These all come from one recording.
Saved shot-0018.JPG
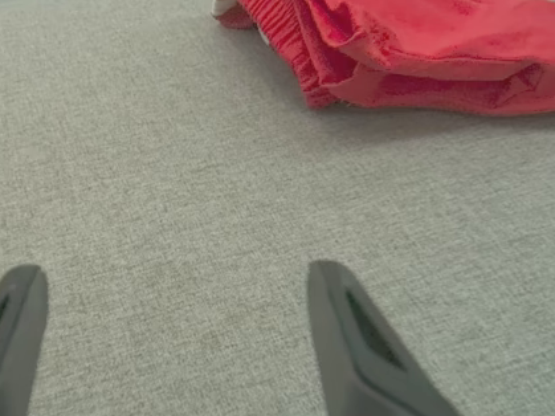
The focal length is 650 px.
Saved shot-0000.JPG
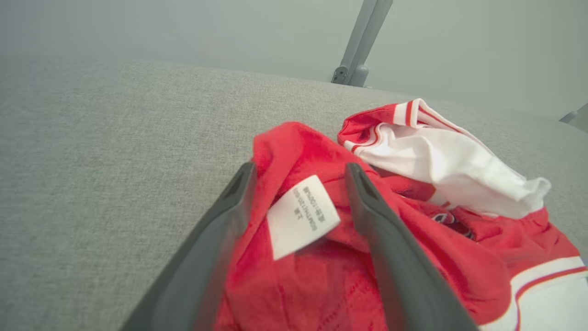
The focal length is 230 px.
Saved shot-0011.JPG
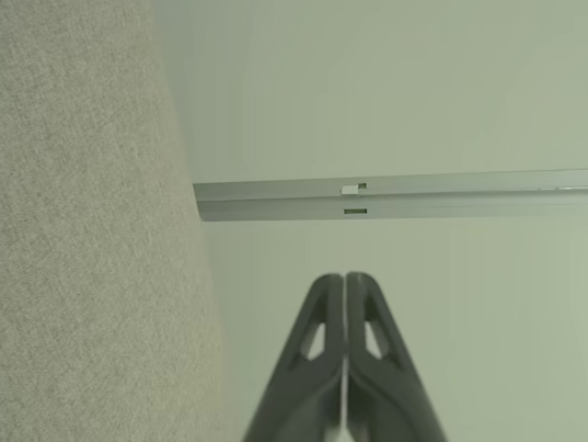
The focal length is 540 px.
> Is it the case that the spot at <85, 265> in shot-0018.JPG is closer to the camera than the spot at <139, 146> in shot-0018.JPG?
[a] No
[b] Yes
b
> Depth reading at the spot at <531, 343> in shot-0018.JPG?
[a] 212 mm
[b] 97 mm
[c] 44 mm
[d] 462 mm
a
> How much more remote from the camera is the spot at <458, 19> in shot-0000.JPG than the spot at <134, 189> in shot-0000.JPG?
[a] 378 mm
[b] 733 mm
a
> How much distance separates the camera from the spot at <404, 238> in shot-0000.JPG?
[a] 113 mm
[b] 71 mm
b
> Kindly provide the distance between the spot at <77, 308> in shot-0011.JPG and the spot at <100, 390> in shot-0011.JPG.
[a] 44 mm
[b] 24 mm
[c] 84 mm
a
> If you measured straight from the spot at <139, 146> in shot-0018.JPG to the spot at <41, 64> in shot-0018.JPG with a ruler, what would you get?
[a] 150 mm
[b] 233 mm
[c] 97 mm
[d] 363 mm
c
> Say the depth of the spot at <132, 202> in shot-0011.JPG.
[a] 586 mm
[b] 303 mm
b
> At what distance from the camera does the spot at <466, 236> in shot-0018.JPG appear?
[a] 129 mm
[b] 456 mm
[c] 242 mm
c
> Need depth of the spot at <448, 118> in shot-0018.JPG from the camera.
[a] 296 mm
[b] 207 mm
a
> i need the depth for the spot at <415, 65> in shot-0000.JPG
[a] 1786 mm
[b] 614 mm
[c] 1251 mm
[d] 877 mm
b
